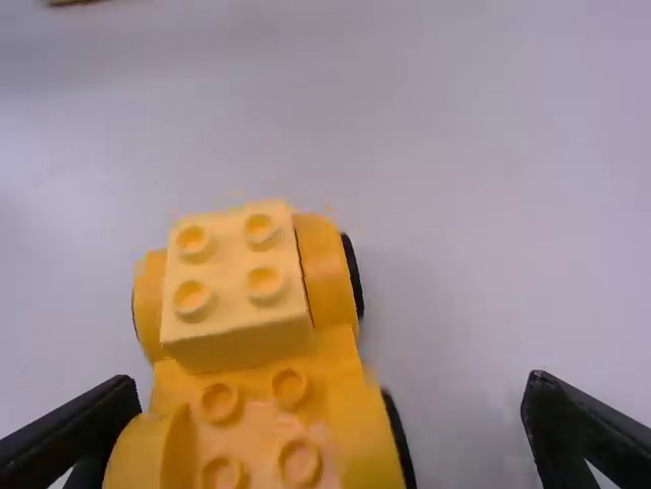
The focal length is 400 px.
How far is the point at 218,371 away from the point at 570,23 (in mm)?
279

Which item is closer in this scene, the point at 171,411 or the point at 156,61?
the point at 171,411

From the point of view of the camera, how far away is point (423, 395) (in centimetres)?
11.1

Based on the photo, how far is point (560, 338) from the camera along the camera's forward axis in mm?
118

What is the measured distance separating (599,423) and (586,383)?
0.161ft

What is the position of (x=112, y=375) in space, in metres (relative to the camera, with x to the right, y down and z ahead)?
(-0.066, 0.039, 0.123)

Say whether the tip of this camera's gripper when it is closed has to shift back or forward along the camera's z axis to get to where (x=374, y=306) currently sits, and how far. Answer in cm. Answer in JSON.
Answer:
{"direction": "forward", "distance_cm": 3.5}

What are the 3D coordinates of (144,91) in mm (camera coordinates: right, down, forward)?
(-106, -92, 230)

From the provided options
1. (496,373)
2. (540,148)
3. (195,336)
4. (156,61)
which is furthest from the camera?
(156,61)

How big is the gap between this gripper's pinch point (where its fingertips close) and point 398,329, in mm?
38

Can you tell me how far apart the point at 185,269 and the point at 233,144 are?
11.0cm

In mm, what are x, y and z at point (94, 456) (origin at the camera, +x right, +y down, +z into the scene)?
(-48, 43, 82)

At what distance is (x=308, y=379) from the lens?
94 mm

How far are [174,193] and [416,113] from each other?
0.119m

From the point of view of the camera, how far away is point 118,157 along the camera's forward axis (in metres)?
0.192

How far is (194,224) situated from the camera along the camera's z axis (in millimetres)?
104

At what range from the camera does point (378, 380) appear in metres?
0.115

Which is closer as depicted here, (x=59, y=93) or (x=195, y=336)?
(x=195, y=336)

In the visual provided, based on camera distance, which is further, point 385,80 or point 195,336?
point 385,80

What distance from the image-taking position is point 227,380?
0.097 meters

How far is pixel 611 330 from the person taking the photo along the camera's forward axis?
0.118 meters

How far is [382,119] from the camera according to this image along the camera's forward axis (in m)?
0.193

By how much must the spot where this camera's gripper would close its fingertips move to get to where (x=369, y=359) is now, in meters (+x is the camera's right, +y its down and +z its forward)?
(0.012, -0.002, 0.024)

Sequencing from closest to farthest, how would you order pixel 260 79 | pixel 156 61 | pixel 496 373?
pixel 496 373 < pixel 260 79 < pixel 156 61

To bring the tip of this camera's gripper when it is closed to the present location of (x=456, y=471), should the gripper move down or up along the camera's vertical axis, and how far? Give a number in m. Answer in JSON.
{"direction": "down", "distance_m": 0.021}

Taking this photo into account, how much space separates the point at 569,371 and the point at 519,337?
15mm

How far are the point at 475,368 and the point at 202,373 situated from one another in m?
0.076
